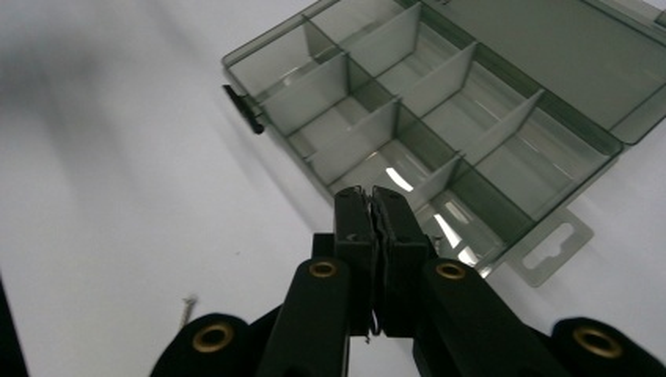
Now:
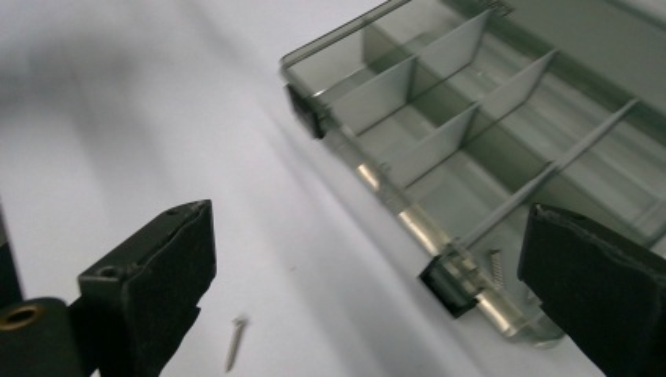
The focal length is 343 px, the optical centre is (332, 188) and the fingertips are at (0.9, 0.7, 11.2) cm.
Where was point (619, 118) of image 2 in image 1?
[531, 108]
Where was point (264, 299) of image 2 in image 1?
[211, 280]
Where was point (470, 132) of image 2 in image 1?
[399, 123]
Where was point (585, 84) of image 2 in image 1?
[505, 73]
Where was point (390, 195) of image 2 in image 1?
[318, 185]
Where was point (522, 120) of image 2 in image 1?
[457, 107]
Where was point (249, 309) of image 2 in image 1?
[198, 289]
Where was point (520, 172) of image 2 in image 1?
[440, 159]
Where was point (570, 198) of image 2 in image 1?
[477, 184]
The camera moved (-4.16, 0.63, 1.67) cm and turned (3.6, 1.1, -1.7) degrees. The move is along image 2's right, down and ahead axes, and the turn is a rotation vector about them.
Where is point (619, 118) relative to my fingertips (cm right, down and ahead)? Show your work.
In image 1: (531, 108)
Lens distortion: small
Without the rotation = (531, 108) rotated by (-3.6, -1.1, 1.7) degrees = (522, 137)
Shift in x = 522 - 619 = -97 px
Pixels from centre = 522 - 332 = 190 px
Depth = (focal length · move right - pixels from centre · move ahead) / shift = (343 · (-4.16) - 190 · 1.67) / (-97) = (-1426.88 - 317.3) / (-97) = -1744.18 / (-97) = 18.0 cm
Right of the camera ≈ 15.3 cm
Down from the camera ≈ -3.7 cm
From the fingertips = (right, down, depth) - fingertips = (15.3, -3.7, 18.0) - (0.9, 0.7, 11.2) = (14.4, -4.4, 6.8) cm
Between the fingers? no
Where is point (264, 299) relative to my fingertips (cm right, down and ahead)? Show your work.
In image 1: (211, 280)
Lens distortion: small
Without the rotation = (211, 280) rotated by (-3.6, -1.1, 1.7) degrees = (198, 300)
Shift in x = 198 - 264 = -66 px
Pixels from centre = 198 - 332 = -134 px
Depth = (focal length · move right - pixels from centre · move ahead) / shift = (343 · (-4.16) - (-134) · 1.67) / (-66) = (-1426.88 - (-223.78)) / (-66) = -1203.1 / (-66) = 18.2 cm
Right of the camera = (x - centre x) · depth / focal length = (264 - 332) · 18.2 / 343 = -3.6 cm
Down from the camera = (y - centre y) · depth / focal length = (299 - 188) · 18.2 / 343 = 5.9 cm
From the fingertips = (right, down, depth) - fingertips = (-3.6, 5.9, 18.2) - (0.9, 0.7, 11.2) = (-4.5, 5.2, 7.0) cm
Between the fingers? no
